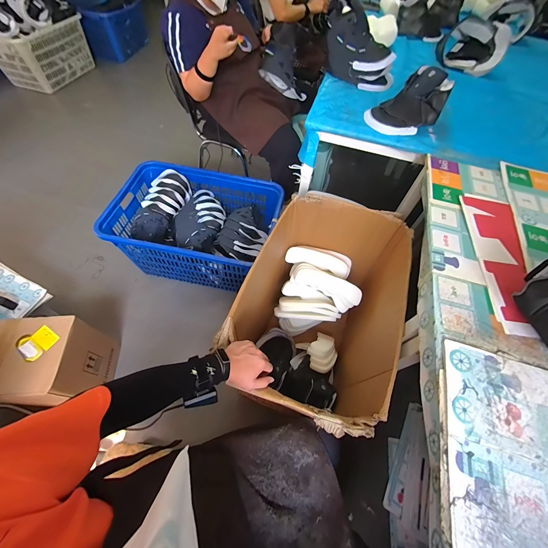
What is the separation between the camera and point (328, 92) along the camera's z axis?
1.003 metres

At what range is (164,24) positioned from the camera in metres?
1.048

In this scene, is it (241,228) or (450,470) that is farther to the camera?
(241,228)

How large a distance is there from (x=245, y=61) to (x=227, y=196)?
0.613 metres

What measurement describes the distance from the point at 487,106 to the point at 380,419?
4.152 feet

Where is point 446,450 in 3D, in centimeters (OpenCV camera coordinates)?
(27.5, 28.2, 40.8)

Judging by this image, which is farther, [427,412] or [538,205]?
[538,205]

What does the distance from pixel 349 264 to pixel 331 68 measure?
0.815 m

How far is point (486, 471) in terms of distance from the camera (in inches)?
15.54

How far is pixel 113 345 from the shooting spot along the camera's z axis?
111.9cm

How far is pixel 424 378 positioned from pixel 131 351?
1223 mm

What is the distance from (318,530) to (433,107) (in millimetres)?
1226

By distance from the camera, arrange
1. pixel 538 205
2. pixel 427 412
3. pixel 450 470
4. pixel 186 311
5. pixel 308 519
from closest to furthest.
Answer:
pixel 450 470 < pixel 427 412 < pixel 308 519 < pixel 538 205 < pixel 186 311

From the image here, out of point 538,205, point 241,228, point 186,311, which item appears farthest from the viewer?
point 186,311

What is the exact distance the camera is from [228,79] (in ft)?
3.794

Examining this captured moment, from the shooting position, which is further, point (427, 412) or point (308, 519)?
point (308, 519)

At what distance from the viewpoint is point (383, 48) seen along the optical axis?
3.259 feet

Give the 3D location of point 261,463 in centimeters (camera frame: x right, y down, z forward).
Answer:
(-2.6, 40.1, 54.2)

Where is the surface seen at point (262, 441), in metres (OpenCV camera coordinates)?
(-0.026, 0.371, 0.566)

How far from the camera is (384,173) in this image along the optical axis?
203.3cm

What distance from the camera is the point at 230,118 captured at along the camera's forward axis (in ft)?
4.151

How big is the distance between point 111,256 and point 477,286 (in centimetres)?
159.6

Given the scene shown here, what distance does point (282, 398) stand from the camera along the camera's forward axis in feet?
1.920
